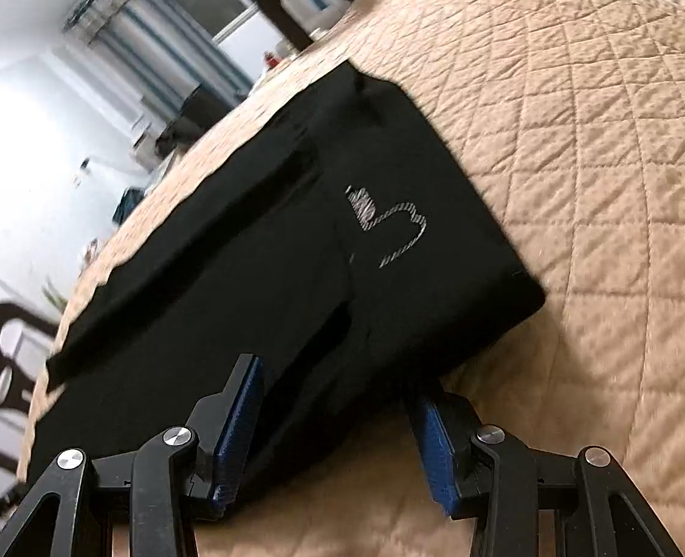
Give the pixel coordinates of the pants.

(333, 239)

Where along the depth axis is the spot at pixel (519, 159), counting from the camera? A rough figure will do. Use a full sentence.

In this image, the depth of the spot at pixel (519, 159) is roughly 6 in.

